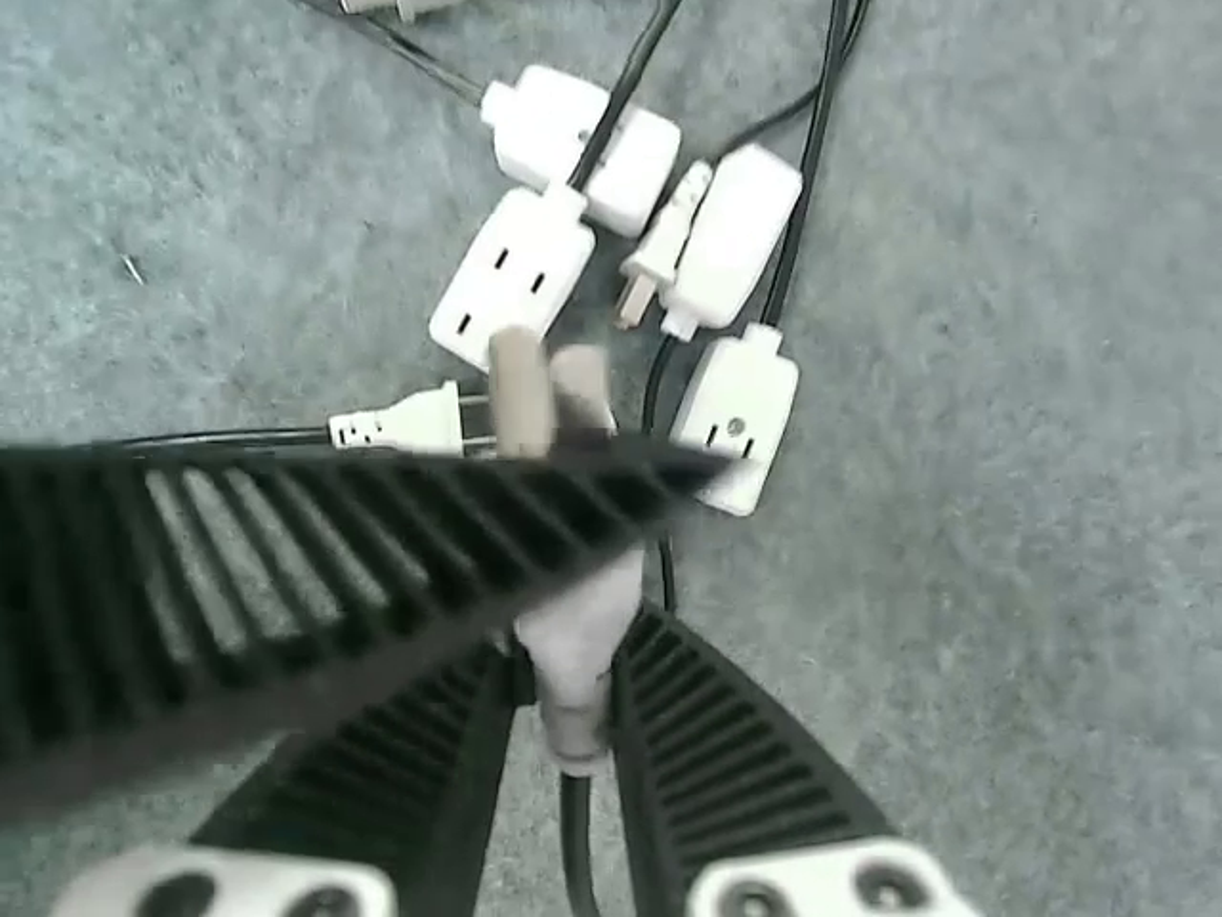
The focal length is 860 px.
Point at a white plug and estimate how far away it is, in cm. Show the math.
Position in the image: (739, 392)
Edge pixels: (684, 395), (784, 433)
Span in pixels = √((784 - 684)² + (433 - 395)²) = 107 px
True span ≈ 3.3 cm
Depth = focal length × true span / span in pixels = 860 × 3.3 / 107 = 26.5 cm
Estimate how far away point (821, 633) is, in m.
0.283
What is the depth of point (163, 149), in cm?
25.1
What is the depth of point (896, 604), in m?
0.286
